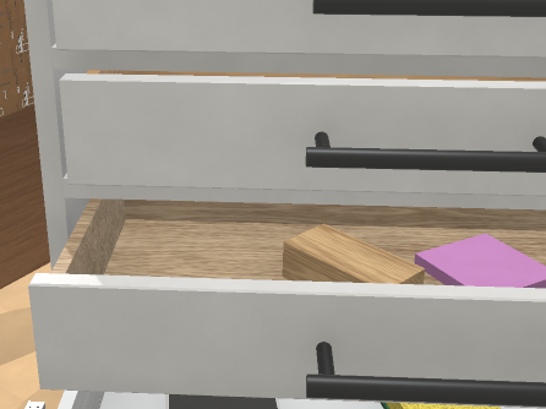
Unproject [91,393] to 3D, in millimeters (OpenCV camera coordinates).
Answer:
(-116, 120, 476)

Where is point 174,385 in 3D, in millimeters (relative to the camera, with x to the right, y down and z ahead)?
(-52, 95, 395)

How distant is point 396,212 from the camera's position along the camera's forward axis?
22.73 inches

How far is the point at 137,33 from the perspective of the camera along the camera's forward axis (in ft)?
1.321

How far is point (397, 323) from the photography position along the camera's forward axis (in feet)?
1.243

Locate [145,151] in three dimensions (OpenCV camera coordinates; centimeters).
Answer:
(-7.4, -3.1, 43.2)

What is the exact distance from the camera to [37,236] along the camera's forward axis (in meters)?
2.577

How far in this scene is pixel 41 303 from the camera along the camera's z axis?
0.374 m

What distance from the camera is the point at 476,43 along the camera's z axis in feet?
1.334

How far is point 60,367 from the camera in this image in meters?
0.391

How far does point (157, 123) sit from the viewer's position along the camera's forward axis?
425 mm

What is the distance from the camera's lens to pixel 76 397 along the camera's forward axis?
43.7cm
